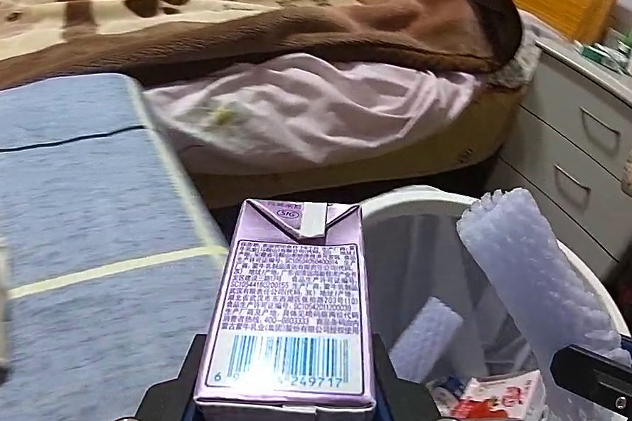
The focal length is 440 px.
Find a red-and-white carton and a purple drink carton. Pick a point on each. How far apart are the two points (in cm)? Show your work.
Red-and-white carton: at (498, 402), depth ≈ 29.0 cm
Purple drink carton: at (292, 310), depth ≈ 10.0 cm
Difference in the image plane ≈ 19.4 cm
Depth difference = 29.0 - 10.0 = 19.0 cm
Straight-line distance = √(difference in the image plane² + depth difference²) = √(19.4² + 19.0²) = 27.2 cm
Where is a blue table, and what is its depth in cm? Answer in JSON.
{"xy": [68, 175], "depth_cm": 29.0}
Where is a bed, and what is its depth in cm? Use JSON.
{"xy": [225, 33], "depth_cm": 57.9}
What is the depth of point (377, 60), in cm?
71.9
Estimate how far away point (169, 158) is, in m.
0.326
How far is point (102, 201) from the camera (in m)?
0.275
